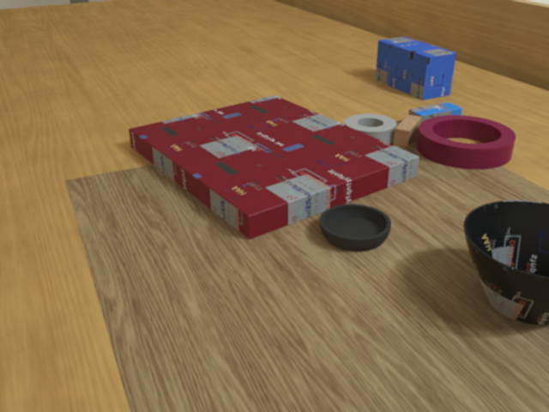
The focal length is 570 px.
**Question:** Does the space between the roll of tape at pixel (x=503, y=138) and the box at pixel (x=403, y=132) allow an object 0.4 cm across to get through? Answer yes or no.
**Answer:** yes

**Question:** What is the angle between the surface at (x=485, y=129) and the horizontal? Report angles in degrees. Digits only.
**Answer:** 89

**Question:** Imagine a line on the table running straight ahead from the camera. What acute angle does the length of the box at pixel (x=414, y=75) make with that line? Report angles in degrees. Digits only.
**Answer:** 26

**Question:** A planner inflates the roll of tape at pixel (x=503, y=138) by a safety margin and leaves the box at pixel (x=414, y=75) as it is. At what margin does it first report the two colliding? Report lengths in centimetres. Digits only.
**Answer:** 13.0

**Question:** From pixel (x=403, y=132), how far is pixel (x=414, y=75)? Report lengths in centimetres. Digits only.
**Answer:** 19.9

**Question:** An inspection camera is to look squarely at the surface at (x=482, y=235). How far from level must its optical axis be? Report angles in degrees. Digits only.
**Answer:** 24

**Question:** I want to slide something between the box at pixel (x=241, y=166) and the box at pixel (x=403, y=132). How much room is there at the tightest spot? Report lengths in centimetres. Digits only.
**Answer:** 4.4

